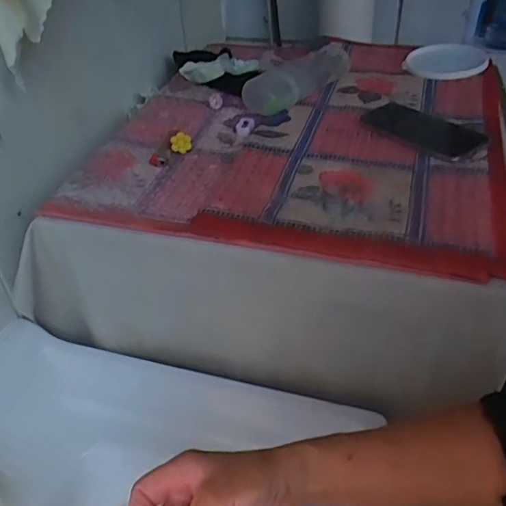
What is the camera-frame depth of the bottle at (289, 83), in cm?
77.8
